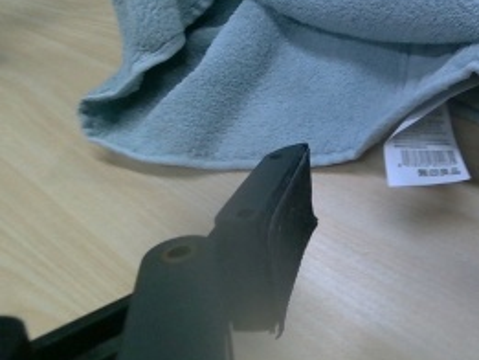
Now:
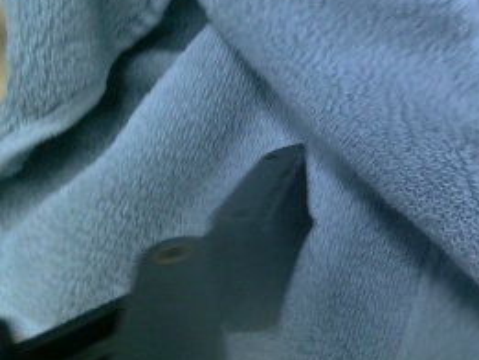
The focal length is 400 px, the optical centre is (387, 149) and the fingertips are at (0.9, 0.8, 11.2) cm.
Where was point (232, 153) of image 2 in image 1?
[273, 64]
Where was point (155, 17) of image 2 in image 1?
[208, 2]
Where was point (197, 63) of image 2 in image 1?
[244, 16]
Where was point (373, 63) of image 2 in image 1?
out of view
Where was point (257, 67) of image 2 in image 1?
[283, 9]
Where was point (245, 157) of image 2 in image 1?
[281, 65]
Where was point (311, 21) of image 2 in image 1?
out of view
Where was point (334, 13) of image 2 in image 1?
out of view
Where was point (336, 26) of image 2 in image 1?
out of view
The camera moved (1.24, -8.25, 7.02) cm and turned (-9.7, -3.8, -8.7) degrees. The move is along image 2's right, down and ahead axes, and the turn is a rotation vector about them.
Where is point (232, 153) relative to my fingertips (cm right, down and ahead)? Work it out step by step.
Match in image 1: (273, 64)
Lens distortion: small
Without the rotation = (273, 64) rotated by (9.7, 3.8, 8.7) degrees = (316, -23)
Disparity in y = -23 - 153 = -176 px
Pixels from centre = -23 - 149 = -172 px
Depth = (focal length * move down - pixels from centre * move ahead) / disparity = (400 * (-8.25) - (-172) * 7.02) / (-176) = (-3300 - (-1207.44)) / (-176) = -2092.56 / (-176) = 11.9 cm
Right of the camera = (x - centre x) * depth / focal length = (232 - 387) * 11.9 / 400 = -4.6 cm
Down from the camera = (y - centre y) * depth / focal length = (153 - 149) * 11.9 / 400 = 0.1 cm
From the fingertips = (right, down, depth) - fingertips = (-4.6, 0.1, 11.9) - (0.9, 0.8, 11.2) = (-5.5, -0.7, 0.7) cm
Between the fingers? no
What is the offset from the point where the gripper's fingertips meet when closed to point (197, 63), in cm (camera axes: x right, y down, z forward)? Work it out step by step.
Match in image 1: (244, 16)
Lens distortion: small
Without the rotation = (244, 16) rotated by (9.7, 3.8, 8.7) degrees = (291, -81)
Disparity in y = -81 - 63 = -144 px
Pixels from centre = -81 - 149 = -230 px
Depth = (focal length * move down - pixels from centre * move ahead) / disparity = (400 * (-8.25) - (-230) * 7.02) / (-144) = (-3300 - (-1614.6)) / (-144) = -1685.4 / (-144) = 11.7 cm
Right of the camera = (x - centre x) * depth / focal length = (197 - 387) * 11.7 / 400 = -5.6 cm
Down from the camera = (y - centre y) * depth / focal length = (63 - 149) * 11.7 / 400 = -2.5 cm
From the fingertips = (right, down, depth) - fingertips = (-5.6, -2.5, 11.7) - (0.9, 0.8, 11.2) = (-6.5, -3.3, 0.5) cm
Between the fingers? no
